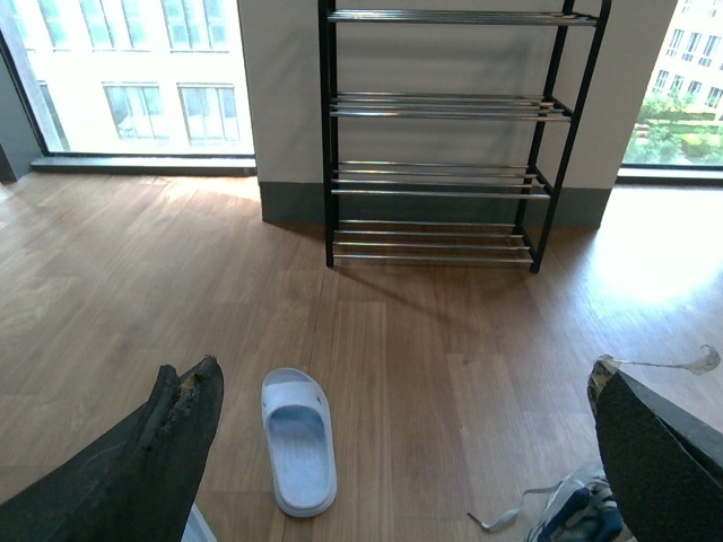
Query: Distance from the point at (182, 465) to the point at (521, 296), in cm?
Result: 95cm
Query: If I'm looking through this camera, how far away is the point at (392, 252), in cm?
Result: 111cm
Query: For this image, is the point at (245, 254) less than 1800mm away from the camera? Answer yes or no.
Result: yes
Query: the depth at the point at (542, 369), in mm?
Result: 784mm
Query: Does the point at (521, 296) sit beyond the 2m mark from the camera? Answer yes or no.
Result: no
